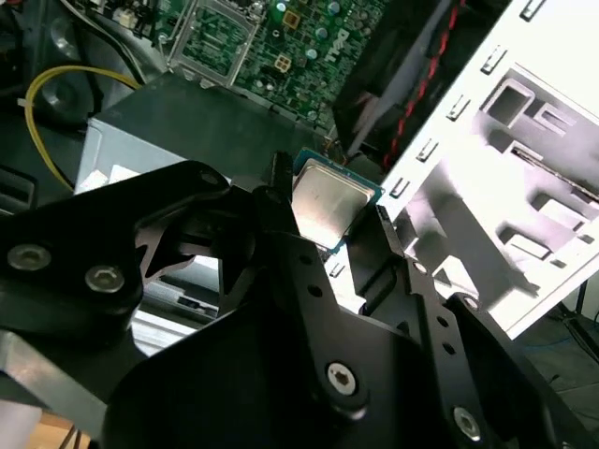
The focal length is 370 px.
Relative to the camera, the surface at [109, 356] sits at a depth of 6 cm.
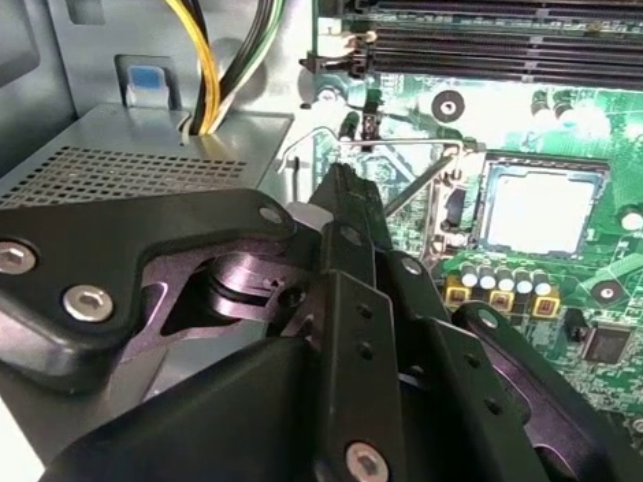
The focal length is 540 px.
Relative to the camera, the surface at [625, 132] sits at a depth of 19 cm.
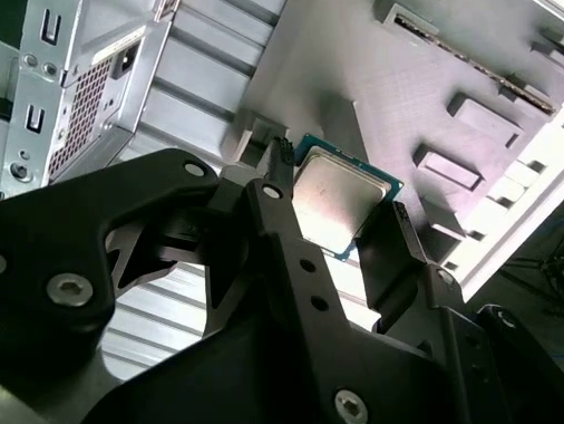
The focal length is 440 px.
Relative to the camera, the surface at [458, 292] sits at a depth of 11 cm.
